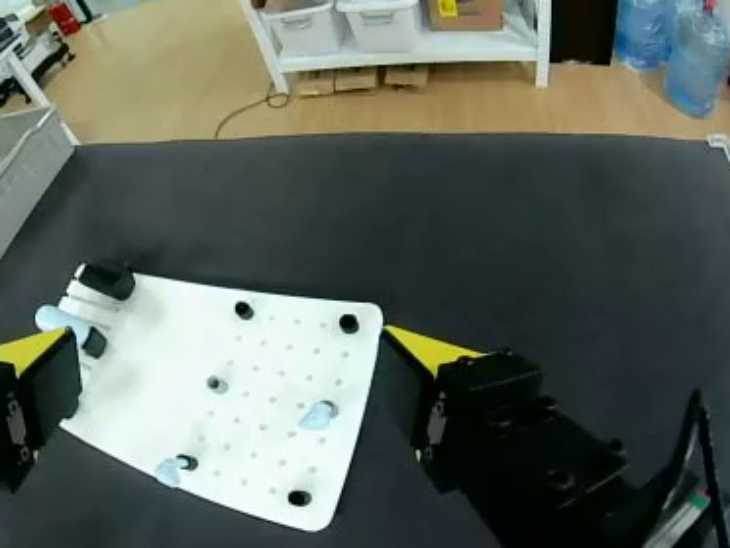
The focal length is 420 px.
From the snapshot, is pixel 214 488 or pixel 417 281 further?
pixel 417 281

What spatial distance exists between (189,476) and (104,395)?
0.10m

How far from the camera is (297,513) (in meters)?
0.23

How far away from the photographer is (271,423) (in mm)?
258

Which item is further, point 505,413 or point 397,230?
point 397,230

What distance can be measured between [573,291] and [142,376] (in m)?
0.33

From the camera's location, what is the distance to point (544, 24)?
4.098ft

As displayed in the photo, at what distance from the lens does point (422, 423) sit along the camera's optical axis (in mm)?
90

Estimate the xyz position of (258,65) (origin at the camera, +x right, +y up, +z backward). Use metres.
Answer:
(-0.508, 1.052, -1.863)

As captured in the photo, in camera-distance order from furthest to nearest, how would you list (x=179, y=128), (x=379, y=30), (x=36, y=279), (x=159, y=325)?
(x=179, y=128)
(x=379, y=30)
(x=36, y=279)
(x=159, y=325)

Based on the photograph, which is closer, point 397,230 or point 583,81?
point 397,230

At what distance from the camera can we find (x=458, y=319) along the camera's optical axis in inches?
11.18

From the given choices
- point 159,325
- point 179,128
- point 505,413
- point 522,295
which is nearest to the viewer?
point 505,413

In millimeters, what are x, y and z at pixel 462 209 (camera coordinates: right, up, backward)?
(80, 48, -328)

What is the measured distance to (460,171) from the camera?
1.138ft

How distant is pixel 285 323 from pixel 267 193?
0.14 metres

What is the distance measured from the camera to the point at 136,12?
108.42 inches

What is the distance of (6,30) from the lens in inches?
74.91

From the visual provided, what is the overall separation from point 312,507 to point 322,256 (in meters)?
0.19

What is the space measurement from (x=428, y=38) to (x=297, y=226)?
1.45m

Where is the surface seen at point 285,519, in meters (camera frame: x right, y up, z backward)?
(-0.036, -0.155, -0.224)

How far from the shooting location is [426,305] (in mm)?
293

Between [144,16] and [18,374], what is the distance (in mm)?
3801
